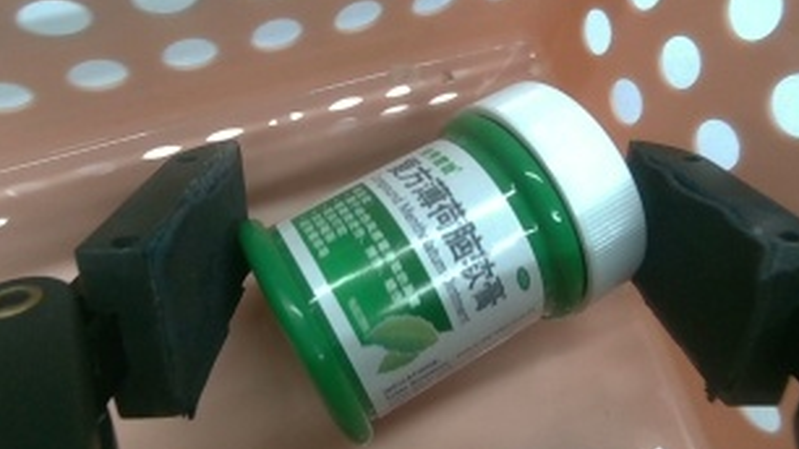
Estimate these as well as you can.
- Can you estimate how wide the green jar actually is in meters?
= 0.030
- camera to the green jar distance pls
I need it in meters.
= 0.074
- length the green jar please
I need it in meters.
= 0.051
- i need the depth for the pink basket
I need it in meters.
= 0.078
